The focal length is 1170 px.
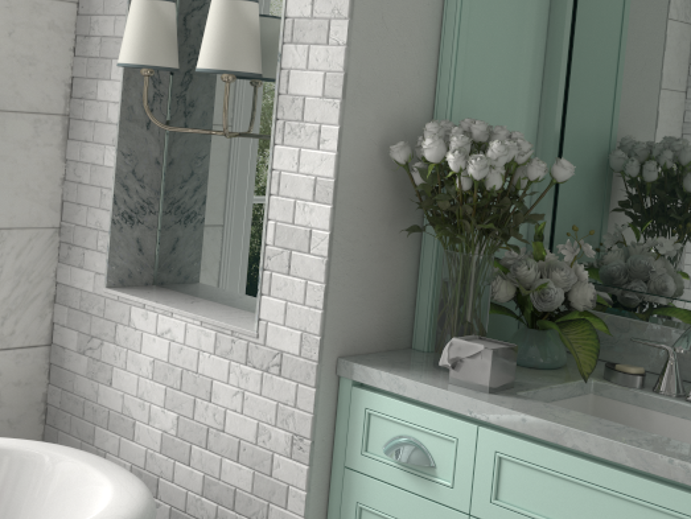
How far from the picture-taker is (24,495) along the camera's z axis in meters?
3.28

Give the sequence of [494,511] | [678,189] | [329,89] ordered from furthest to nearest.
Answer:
[678,189], [329,89], [494,511]

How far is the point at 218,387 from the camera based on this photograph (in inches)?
128

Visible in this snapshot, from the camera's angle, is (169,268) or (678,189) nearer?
(678,189)

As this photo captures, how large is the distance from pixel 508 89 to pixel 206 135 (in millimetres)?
925

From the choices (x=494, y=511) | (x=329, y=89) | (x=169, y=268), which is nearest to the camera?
(x=494, y=511)

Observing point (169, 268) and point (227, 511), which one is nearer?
point (227, 511)

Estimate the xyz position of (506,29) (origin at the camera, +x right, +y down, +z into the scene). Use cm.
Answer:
(45, -65, 326)

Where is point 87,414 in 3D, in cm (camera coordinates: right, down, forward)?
(-81, 48, 370)

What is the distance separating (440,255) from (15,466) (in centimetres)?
132

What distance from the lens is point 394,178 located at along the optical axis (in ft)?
10.2

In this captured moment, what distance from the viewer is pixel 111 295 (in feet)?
11.8

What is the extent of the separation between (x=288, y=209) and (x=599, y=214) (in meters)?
0.91

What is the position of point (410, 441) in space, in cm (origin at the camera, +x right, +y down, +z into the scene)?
(16, 44, 289)

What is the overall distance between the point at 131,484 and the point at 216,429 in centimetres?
29

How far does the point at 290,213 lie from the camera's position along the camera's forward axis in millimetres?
3047

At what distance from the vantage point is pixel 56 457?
3.28m

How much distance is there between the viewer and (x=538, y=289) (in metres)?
3.04

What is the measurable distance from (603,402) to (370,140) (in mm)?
904

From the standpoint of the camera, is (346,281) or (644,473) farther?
(346,281)

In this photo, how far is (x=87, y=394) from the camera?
3699mm

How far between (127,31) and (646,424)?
5.85 ft

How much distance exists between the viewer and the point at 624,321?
10.7ft
